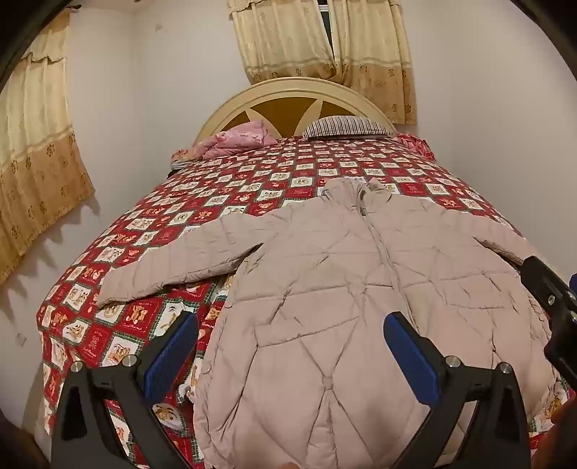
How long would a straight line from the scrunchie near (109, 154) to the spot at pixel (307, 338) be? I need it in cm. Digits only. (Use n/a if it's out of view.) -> n/a
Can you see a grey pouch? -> no
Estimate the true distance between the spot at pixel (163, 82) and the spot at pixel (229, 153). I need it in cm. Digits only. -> 129.9
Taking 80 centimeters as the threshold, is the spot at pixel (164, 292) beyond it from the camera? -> no
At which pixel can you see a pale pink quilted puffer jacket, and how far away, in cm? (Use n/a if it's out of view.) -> (342, 281), 29.9 centimeters
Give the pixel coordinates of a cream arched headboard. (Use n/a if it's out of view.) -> (288, 94)
